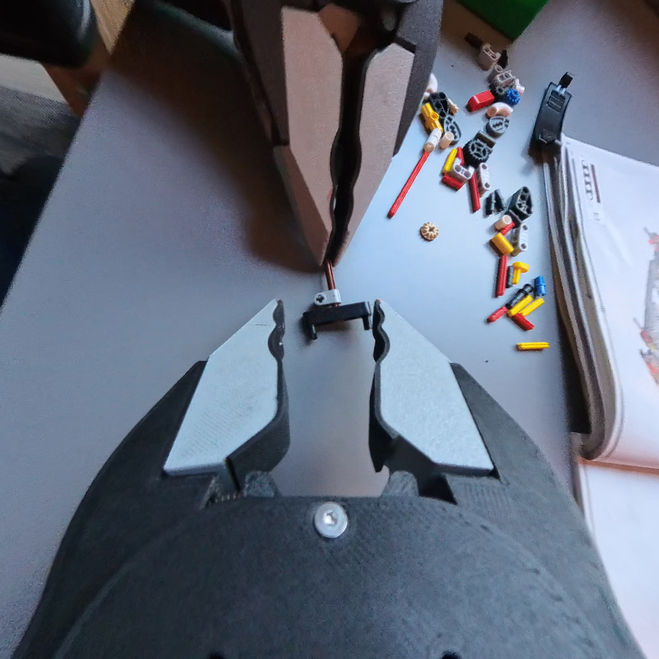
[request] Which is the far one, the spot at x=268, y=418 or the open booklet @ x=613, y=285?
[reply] the open booklet @ x=613, y=285
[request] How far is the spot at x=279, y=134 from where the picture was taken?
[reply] ~11.3 centimetres
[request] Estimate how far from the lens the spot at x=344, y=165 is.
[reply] ~14.4 centimetres
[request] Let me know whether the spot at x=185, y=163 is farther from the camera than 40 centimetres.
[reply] no
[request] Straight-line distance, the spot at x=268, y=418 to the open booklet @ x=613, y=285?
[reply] ~26.1 centimetres
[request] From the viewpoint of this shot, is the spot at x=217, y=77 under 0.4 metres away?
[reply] yes
